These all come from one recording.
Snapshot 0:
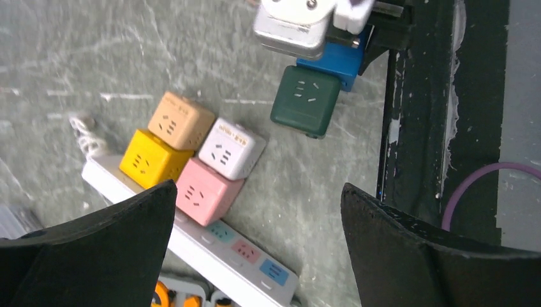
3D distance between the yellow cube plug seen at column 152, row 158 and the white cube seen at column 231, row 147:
4.0 inches
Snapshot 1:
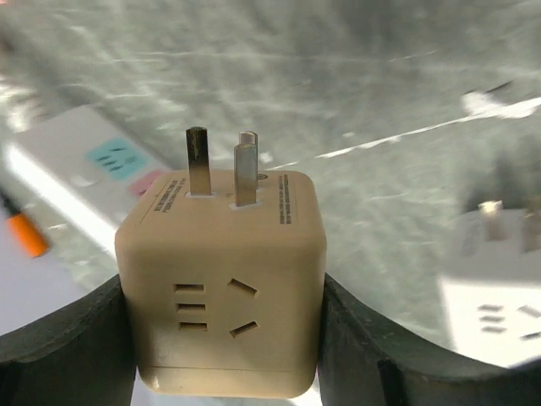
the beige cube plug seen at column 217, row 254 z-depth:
4.1 inches
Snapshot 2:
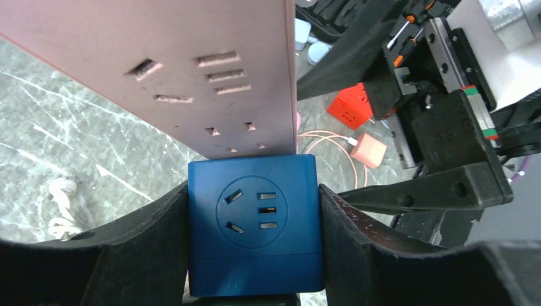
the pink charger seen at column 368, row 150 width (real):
1.8 inches
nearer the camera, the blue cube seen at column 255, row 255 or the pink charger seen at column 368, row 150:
the blue cube
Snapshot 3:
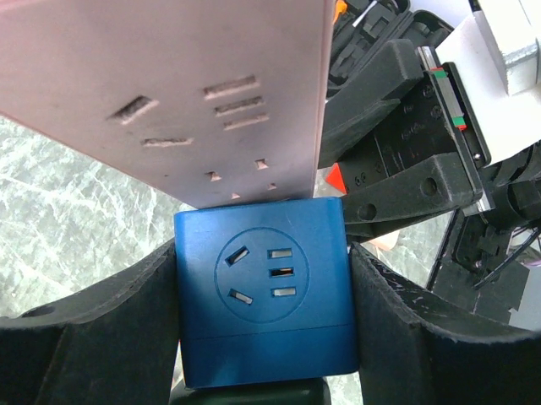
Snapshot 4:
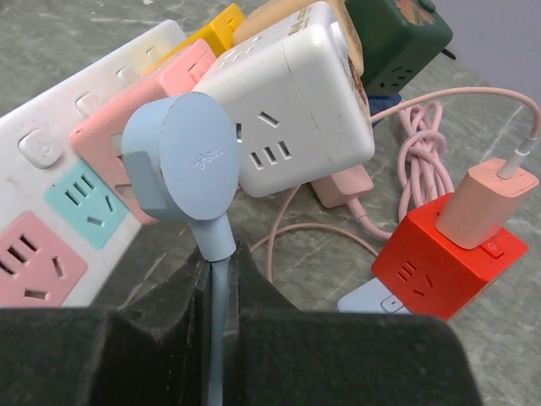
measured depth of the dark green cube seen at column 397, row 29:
8.8 inches
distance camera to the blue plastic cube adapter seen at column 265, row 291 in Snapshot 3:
4.7 inches
